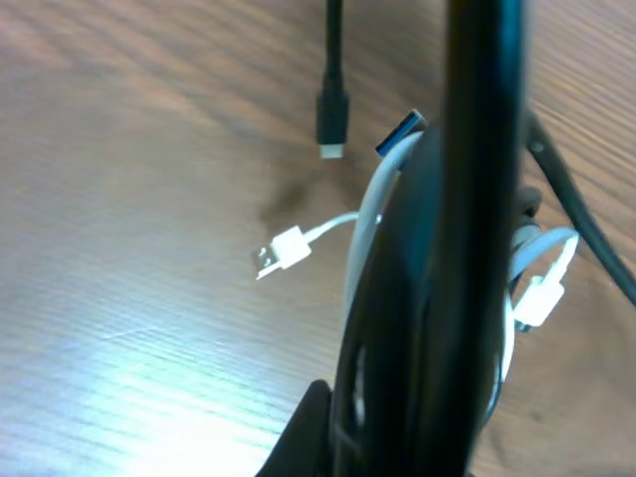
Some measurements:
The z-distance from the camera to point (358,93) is 9.5 inches.
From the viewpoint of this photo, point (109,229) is 8.7 inches away.
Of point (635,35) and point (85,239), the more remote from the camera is point (635,35).
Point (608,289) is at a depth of 10.6 inches.
